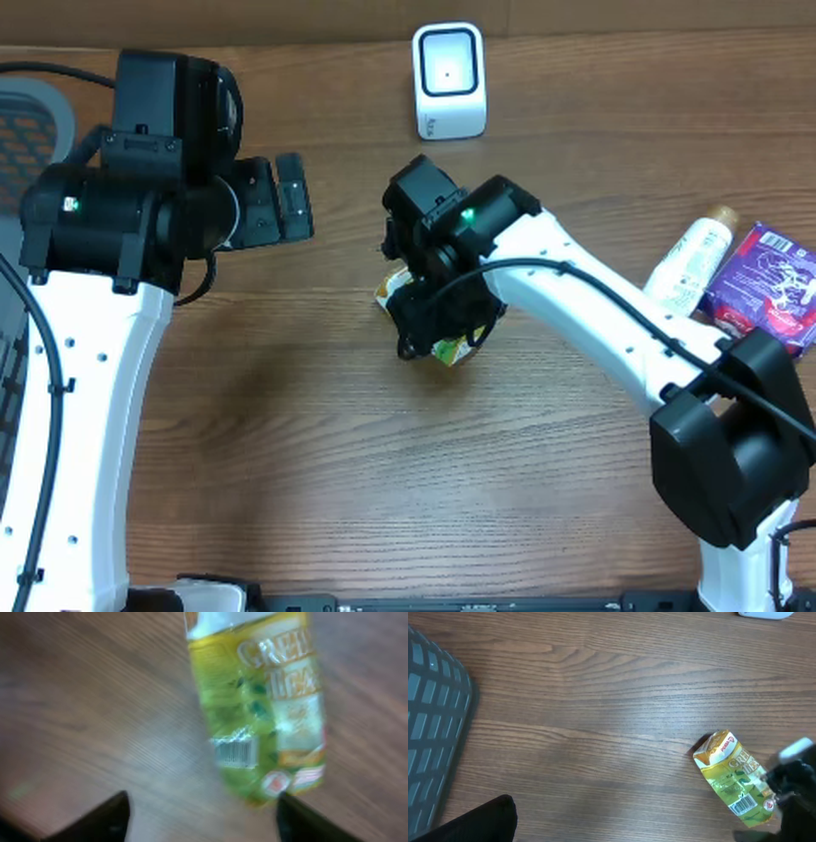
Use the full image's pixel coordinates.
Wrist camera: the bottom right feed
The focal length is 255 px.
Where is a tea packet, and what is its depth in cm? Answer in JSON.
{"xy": [733, 783], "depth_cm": 33.1}
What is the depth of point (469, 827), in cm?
7.2
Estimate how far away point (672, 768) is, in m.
0.38
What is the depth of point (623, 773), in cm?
37.6
